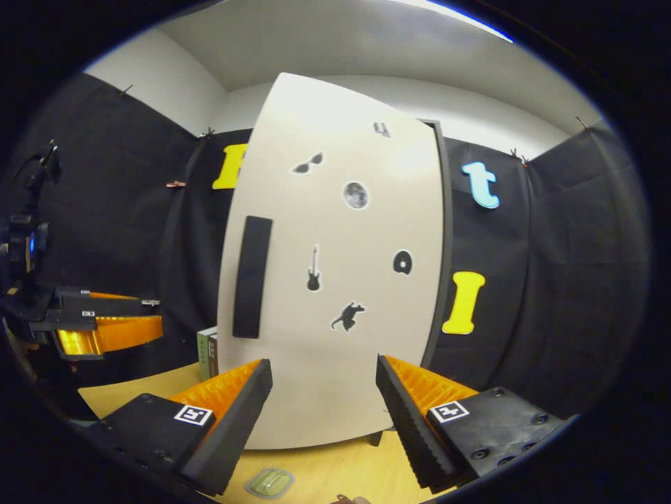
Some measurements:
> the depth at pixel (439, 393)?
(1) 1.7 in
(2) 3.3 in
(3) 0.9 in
(2) 3.3 in
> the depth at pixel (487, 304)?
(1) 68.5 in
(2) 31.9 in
(2) 31.9 in
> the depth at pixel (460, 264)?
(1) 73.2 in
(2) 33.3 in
(2) 33.3 in
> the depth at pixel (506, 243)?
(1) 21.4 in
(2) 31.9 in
(2) 31.9 in
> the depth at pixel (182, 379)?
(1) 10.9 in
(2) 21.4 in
(2) 21.4 in
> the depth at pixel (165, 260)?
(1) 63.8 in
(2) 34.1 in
(2) 34.1 in
